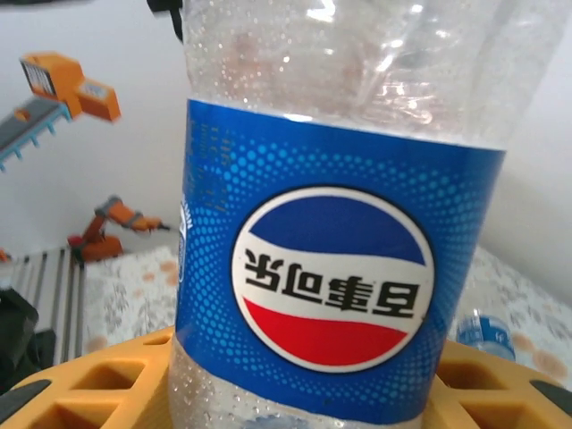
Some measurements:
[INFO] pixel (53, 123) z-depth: 575 millimetres
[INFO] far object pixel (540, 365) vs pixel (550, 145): pixel (550, 145)
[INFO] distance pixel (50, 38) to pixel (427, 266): 660 millimetres
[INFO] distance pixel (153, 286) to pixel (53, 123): 315 millimetres
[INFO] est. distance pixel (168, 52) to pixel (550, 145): 660 millimetres
